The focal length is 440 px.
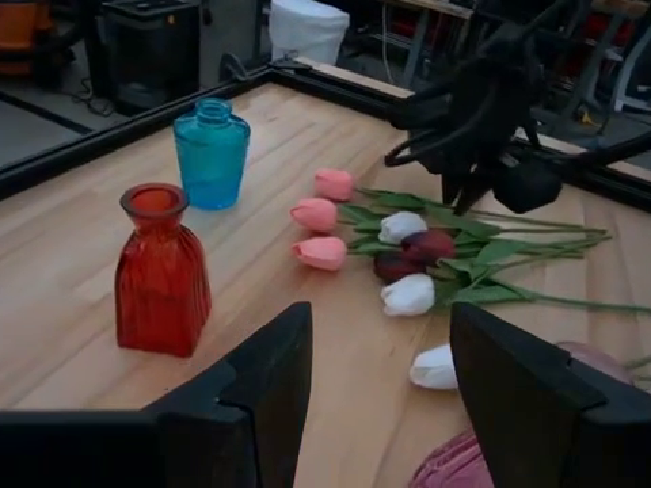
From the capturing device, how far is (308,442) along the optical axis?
273 mm

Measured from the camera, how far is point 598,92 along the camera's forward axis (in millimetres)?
2723

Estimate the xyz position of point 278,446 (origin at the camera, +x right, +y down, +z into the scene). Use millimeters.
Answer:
(-8, 34, 74)

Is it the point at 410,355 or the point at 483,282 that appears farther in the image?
the point at 483,282

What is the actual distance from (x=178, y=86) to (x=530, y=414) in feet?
8.709

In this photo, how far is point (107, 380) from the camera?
28.6cm

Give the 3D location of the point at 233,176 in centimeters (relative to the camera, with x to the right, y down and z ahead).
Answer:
(-8.9, -6.6, 43.4)

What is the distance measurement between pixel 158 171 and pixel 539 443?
1.589 ft

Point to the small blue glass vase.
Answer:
(212, 153)

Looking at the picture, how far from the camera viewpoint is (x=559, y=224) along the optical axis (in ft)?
1.762

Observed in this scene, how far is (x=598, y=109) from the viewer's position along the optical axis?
2753 millimetres

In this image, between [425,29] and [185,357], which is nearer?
[185,357]

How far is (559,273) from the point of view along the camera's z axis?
45.6 cm

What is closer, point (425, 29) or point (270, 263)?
point (270, 263)

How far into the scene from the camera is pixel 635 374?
358 mm

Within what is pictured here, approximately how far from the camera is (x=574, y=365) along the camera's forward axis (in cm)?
7.0

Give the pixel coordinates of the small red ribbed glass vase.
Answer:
[159,273]

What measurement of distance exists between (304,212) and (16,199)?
261 millimetres

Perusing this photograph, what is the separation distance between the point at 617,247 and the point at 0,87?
2.893 m
